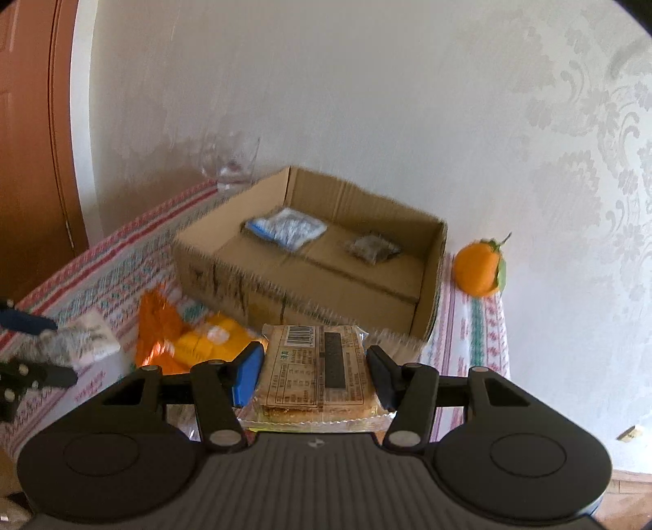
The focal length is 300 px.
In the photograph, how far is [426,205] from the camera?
0.456 meters

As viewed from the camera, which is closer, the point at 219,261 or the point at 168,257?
the point at 219,261

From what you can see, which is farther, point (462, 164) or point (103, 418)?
point (462, 164)

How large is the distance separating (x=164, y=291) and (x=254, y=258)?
11.3 cm

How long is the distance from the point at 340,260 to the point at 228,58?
424 mm

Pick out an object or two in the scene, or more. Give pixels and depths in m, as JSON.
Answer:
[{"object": "small grey packet", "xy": [373, 247], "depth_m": 0.391}, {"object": "blue-white sachet", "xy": [287, 230], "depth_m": 0.388}, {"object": "open brown cardboard box", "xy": [285, 302], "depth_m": 0.243}]

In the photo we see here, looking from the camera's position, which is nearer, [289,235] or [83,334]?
[83,334]

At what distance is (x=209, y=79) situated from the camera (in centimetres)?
46.3

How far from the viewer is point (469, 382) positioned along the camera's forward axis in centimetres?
7.9

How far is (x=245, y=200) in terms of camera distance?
14.52 inches

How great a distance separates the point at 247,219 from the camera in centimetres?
39.5

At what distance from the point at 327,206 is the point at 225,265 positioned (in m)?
0.245

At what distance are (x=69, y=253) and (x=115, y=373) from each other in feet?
2.771

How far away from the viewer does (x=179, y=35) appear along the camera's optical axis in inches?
16.52

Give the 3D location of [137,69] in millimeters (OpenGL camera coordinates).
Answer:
(-416, 493, -492)

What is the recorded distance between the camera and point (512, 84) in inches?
11.63

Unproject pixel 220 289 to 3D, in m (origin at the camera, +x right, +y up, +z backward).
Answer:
(-0.087, -0.009, -0.271)

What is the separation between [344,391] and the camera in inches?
4.60
